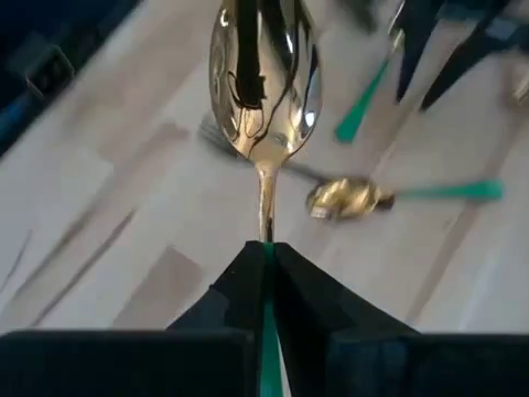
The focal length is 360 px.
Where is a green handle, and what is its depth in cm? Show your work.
Location: (485, 191)
Opposite edges: (406, 190), (504, 190)
Size in the image = 504 - 406 = 98 px
Real size ≈ 10.3 cm
Distance from the camera = focal length * real size / size in the image = 360 * 10.3 / 98 = 37.8 cm
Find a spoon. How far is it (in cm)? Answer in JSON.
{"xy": [265, 62], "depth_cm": 10.8}
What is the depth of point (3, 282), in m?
0.325
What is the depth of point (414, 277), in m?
0.340
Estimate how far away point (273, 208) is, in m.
0.349
